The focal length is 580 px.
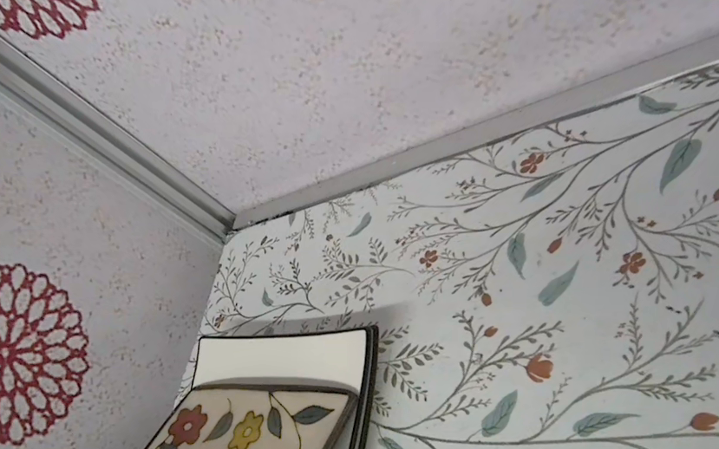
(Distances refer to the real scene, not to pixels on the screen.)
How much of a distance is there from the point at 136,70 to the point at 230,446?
0.348 m

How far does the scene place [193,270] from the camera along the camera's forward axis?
0.711 metres

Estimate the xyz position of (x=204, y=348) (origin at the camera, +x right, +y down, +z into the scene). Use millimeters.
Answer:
(-148, 110, 527)

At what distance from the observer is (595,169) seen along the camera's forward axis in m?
0.404

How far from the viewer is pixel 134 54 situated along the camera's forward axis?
1.786ft

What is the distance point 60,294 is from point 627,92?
1.744 ft

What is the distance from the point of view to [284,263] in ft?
1.887

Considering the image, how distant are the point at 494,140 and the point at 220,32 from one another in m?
0.239

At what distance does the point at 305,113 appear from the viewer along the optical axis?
1.844ft

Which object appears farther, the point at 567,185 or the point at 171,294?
the point at 171,294

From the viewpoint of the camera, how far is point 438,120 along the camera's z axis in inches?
21.18

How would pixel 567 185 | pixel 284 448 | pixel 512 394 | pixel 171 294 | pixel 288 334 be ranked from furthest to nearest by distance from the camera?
1. pixel 171 294
2. pixel 288 334
3. pixel 567 185
4. pixel 284 448
5. pixel 512 394

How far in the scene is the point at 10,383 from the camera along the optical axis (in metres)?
0.521

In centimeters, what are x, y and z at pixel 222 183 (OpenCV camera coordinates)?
(-16.5, -4.2, 68.6)

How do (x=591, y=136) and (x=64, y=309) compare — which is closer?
(x=591, y=136)

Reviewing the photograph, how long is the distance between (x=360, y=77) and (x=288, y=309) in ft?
0.651

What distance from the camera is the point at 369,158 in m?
0.593
